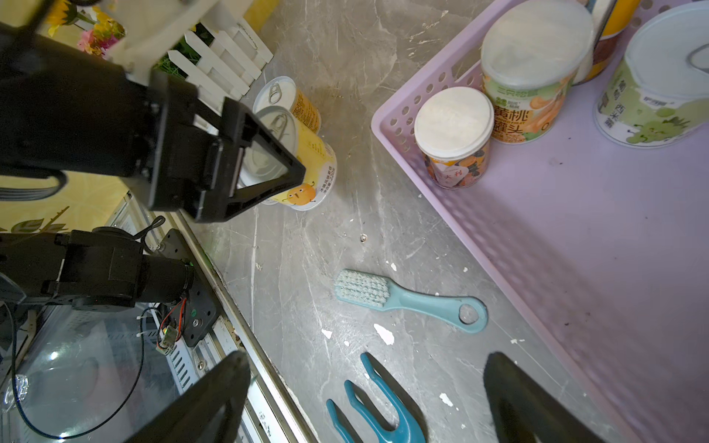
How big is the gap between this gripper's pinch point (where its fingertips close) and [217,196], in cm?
11.2

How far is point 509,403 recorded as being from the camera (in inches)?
3.03

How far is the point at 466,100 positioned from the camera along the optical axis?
0.22m

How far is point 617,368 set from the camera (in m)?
0.19

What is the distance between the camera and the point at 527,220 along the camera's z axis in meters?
0.24

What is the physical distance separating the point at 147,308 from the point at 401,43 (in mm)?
556

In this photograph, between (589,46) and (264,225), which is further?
(264,225)

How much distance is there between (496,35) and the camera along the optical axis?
212 millimetres

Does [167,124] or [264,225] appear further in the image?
[264,225]

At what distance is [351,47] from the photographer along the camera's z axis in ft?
1.32

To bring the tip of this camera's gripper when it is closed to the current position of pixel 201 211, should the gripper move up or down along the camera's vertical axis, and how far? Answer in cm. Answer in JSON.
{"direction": "up", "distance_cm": 5.6}

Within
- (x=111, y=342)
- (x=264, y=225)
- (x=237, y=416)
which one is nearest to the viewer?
(x=237, y=416)

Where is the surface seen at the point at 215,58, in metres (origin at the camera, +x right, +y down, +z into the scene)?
(-0.244, -0.259, 0.420)

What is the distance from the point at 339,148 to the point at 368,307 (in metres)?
0.21

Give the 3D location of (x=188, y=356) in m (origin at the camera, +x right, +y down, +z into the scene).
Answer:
(-0.250, 0.181, 0.361)

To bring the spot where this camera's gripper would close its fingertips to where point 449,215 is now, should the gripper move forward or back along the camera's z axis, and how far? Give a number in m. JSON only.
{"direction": "forward", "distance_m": 0.096}

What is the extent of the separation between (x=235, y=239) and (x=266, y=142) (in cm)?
28.2

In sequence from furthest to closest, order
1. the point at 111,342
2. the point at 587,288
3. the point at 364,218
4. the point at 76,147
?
the point at 111,342 > the point at 364,218 > the point at 587,288 > the point at 76,147

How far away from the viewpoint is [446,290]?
0.26 m

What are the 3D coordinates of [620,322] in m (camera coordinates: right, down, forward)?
(0.207, 0.074, 0.198)

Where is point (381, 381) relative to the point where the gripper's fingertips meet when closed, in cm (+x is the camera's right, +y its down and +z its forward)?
(2.0, 9.5, 15.1)

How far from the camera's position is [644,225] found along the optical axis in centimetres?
20.7

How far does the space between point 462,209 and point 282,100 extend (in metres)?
0.27

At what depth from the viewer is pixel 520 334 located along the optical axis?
0.22 m

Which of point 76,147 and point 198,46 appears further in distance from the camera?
point 198,46

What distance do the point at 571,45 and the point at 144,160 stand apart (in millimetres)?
292

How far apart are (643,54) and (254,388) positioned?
481 millimetres
